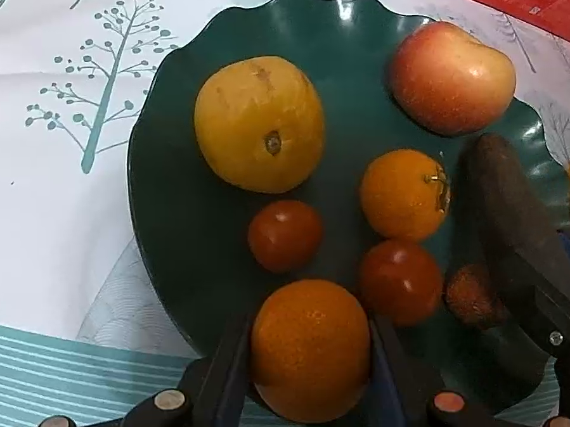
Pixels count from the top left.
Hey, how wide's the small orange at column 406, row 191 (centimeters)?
About 4 cm.
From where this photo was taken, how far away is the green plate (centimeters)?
About 15 cm.
